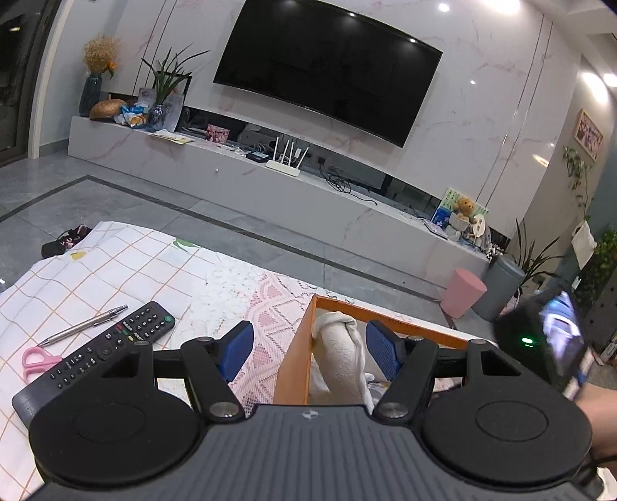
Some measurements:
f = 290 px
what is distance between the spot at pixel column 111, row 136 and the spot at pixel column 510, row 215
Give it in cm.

278.3

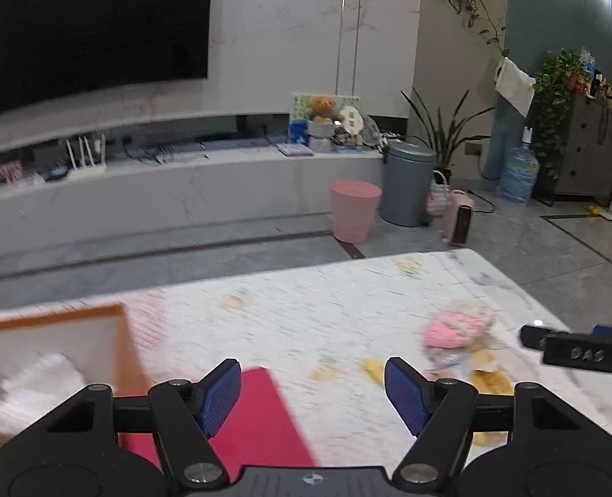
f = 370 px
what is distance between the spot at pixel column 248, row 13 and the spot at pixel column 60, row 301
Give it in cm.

149.0

